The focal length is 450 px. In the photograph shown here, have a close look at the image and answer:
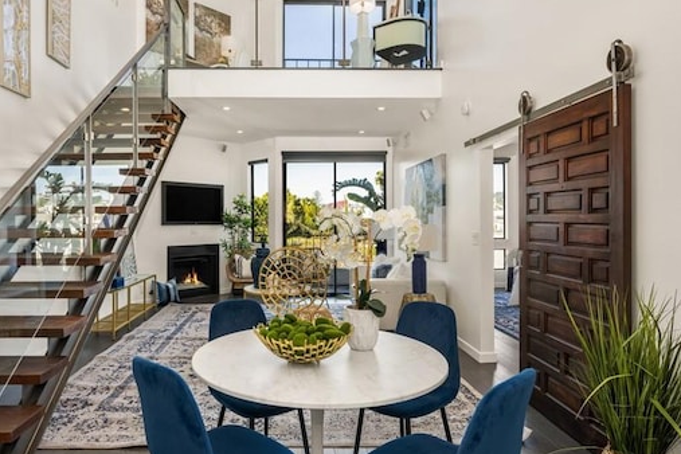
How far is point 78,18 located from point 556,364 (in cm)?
573

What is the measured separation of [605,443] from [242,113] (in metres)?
5.30

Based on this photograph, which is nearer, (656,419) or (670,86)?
(656,419)

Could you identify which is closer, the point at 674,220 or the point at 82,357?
the point at 674,220

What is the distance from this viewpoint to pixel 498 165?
9250 mm

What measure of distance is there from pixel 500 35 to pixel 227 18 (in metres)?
5.70

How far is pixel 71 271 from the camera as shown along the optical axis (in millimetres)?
3004

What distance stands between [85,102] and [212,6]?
3.61m

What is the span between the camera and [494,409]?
1330mm

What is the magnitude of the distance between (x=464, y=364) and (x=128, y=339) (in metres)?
3.58

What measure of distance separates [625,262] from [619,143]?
614 mm

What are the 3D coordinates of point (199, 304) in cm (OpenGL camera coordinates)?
(-231, -126, -715)

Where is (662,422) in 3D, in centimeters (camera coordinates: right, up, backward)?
(120, -73, -176)

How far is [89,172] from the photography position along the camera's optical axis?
3315 millimetres

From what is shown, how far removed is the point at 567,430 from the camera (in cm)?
286

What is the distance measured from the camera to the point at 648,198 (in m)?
2.28

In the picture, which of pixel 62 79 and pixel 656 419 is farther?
pixel 62 79

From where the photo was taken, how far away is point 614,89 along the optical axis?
7.88ft

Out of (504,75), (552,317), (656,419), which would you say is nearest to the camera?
(656,419)

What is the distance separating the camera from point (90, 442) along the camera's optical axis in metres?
2.59

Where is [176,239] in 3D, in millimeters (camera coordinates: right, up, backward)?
(-2887, -223, -7642)

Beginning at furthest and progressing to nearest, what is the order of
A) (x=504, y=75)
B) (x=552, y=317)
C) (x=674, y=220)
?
(x=504, y=75) > (x=552, y=317) > (x=674, y=220)

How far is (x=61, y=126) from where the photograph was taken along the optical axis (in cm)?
448
